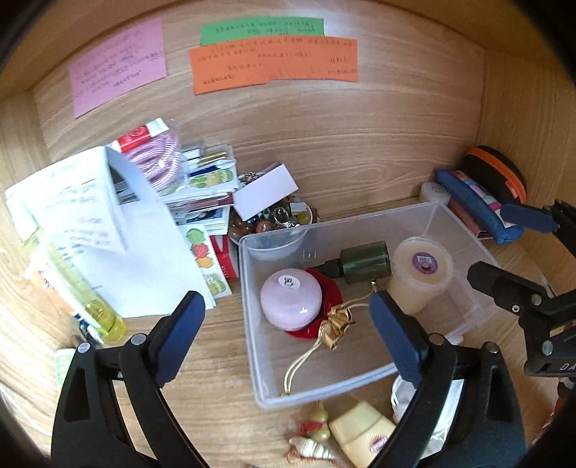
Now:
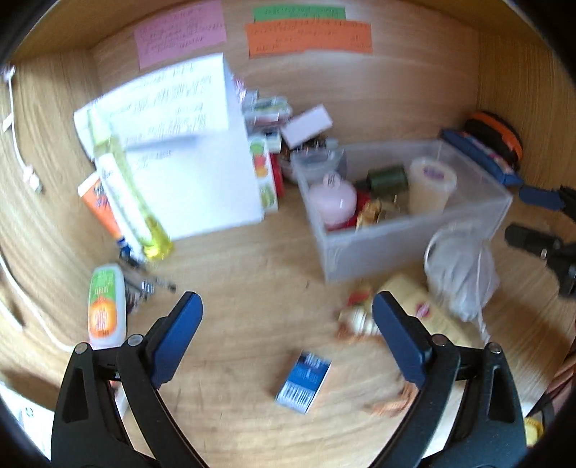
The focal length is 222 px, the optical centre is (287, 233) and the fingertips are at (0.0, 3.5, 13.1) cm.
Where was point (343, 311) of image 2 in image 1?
[293, 439]
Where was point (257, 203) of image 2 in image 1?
[205, 292]
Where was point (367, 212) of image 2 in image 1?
[331, 324]
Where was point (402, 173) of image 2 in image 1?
[384, 254]
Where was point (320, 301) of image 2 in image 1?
[272, 420]
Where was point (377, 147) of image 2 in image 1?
[353, 220]
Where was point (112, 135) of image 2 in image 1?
[38, 227]
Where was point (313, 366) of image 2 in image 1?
out of view
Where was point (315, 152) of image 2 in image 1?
[274, 229]
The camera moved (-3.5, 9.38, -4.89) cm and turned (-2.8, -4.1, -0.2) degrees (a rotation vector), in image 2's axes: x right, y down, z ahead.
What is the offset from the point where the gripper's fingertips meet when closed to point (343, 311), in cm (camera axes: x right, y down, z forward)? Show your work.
Same point in image 1: (293, 439)
Lens distortion: too large to triangulate
Depth ≈ 18.0 cm
Right of the camera ≈ 4.9 cm
Down from the camera ≈ 6.8 cm
Offset = (right, down, depth) − fingertips = (4.9, 6.8, 18.0) − (0.0, 3.5, 13.1) = (4.9, 3.3, 4.9) cm
Would closing now pinch that exact spot? no
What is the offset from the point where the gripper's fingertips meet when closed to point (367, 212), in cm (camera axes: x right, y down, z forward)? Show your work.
Same point in image 1: (331, 324)
Lens distortion: small
With the camera's turn undone = (331, 324) rotated by (2.8, 4.1, 0.2) degrees = (346, 313)
Shift in y = 313 − 212 = 101 px
Pixels from centre = 313 − 233 = 80 px
Depth = (focal length × move down − pixels from centre × move ahead) / shift = (222 × 9.38 − 80 × (-4.89)) / 101 = (2082.36 − (-391.2)) / 101 = 2473.56 / 101 = 24.5 cm
Right of the camera ≈ 9.2 cm
Down from the camera ≈ -2.4 cm
Offset = (right, down, depth) − fingertips = (9.2, -2.4, 24.5) − (0.0, 3.5, 13.1) = (9.2, -5.9, 11.4) cm
Would closing now pinch that exact spot? no
